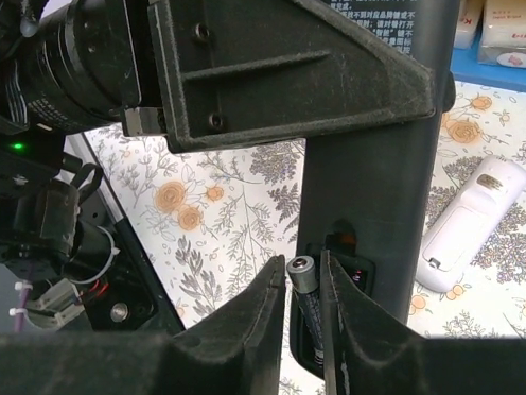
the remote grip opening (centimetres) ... 4.3
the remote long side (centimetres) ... 14.0
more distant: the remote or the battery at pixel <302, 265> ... remote
